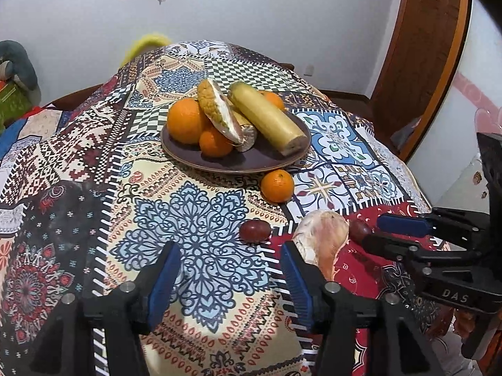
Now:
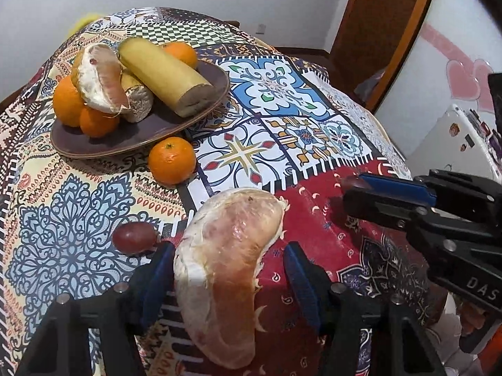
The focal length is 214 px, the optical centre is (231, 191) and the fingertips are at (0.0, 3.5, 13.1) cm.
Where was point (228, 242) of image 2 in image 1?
[322, 239]
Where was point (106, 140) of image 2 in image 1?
[219, 160]
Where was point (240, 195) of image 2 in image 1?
[327, 214]
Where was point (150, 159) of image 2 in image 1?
[264, 182]
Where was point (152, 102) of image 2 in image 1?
[255, 139]
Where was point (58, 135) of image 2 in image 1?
[170, 146]
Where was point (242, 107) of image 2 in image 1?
[317, 153]
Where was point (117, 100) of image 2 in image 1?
[240, 133]
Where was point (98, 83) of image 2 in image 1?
[229, 117]
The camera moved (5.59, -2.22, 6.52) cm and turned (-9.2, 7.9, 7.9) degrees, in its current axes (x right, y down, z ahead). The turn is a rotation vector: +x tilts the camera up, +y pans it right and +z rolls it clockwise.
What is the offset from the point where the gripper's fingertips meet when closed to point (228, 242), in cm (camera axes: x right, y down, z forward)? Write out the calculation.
In image 1: (322, 239)
Lens distortion: too large to triangulate
Estimated depth ≈ 10.8 cm
Right of the camera = (x - centre x) × depth / focal length = (228 - 231) × 10.8 / 214 = -0.2 cm
Down from the camera = (y - centre y) × depth / focal length = (242 - 191) × 10.8 / 214 = 2.6 cm
Offset = (right, down, depth) - fingertips = (-0.2, 2.6, 10.8) - (0.0, 3.5, 13.1) = (-0.2, -0.9, -2.3) cm
Would closing now pinch that exact spot? maybe
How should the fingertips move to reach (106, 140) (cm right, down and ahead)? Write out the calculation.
In image 1: (219, 160)
Lens distortion: too large to triangulate
Estimated depth ≈ 15.5 cm
Right of the camera ≈ -10.6 cm
Down from the camera ≈ -4.3 cm
Offset = (right, down, depth) - fingertips = (-10.6, -4.3, 15.5) - (0.0, 3.5, 13.1) = (-10.6, -7.8, 2.4) cm
Would closing now pinch that exact spot? no
